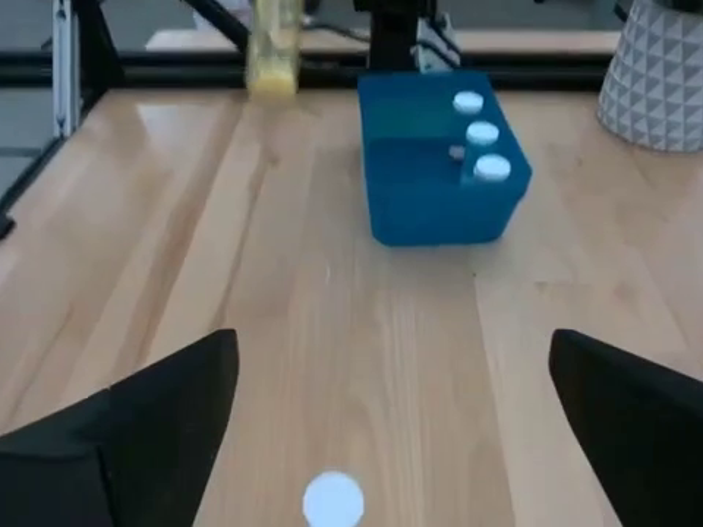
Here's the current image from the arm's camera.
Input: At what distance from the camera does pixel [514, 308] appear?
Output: about 34.8 centimeters
